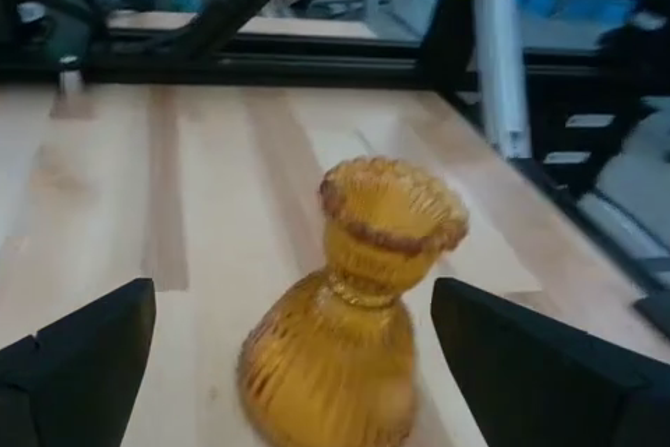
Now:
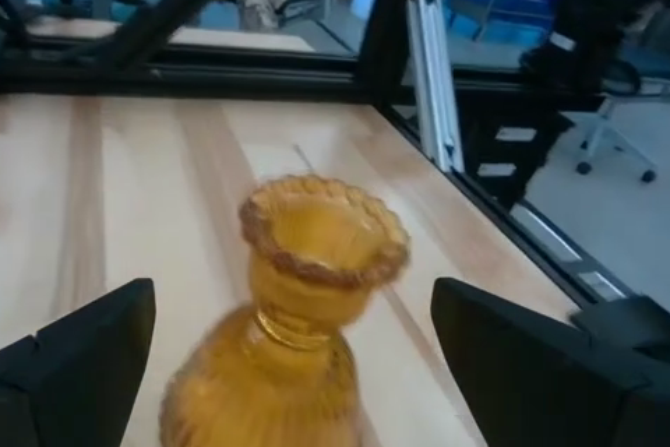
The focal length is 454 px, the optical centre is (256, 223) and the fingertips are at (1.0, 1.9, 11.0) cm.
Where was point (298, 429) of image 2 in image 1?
[361, 381]
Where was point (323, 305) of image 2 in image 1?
[388, 269]
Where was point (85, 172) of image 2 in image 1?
[164, 155]
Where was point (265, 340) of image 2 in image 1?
[335, 300]
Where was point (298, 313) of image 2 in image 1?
[366, 276]
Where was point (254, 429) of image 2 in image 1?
[322, 380]
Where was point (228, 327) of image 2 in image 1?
[301, 290]
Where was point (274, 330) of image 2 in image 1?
[343, 291]
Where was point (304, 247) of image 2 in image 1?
[373, 219]
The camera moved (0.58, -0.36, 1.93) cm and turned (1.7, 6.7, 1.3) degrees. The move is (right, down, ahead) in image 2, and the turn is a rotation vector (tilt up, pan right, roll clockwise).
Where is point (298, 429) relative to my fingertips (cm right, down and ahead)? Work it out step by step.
In image 1: (361, 381)
Lens distortion: small
Without the rotation = (361, 381) rotated by (-1.7, -6.7, -1.3) degrees = (311, 391)
Parallax in y = 391 − 429 = -38 px
Pixels from centre = 391 − 223 = 168 px
Depth = (focal length × move down − pixels from centre × move ahead) / parallax = (454 × (-0.36) − 168 × 1.93) / (-38) = (-163.44 − 324.24) / (-38) = -487.68 / (-38) = 12.8 cm
Right of the camera = (x − centre x) × depth / focal length = (298 − 256) × 12.8 / 454 = 1.2 cm
Down from the camera = (y − centre y) × depth / focal length = (429 − 223) × 12.8 / 454 = 5.8 cm
Offset = (right, down, depth) − fingertips = (1.2, 5.8, 12.8) − (1.0, 1.9, 11.0) = (0.2, 3.9, 1.8) cm
Between the fingers? no
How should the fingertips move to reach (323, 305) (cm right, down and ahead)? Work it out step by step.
In image 1: (388, 269)
Lens distortion: small
Without the rotation = (388, 269) rotated by (-1.7, -6.7, -1.3) degrees = (334, 279)
Parallax in y = 279 − 305 = -26 px
Pixels from centre = 279 − 223 = 56 px
Depth = (focal length × move down − pixels from centre × move ahead) / parallax = (454 × (-0.36) − 56 × 1.93) / (-26) = (-163.44 − 108.08) / (-26) = -271.52 / (-26) = 10.4 cm
Right of the camera = (x − centre x) × depth / focal length = (323 − 256) × 10.4 / 454 = 1.5 cm
Down from the camera = (y − centre y) × depth / focal length = (305 − 223) × 10.4 / 454 = 1.9 cm
Offset = (right, down, depth) − fingertips = (1.5, 1.9, 10.4) − (1.0, 1.9, 11.0) = (0.5, 0.0, -0.6) cm
Between the fingers? yes
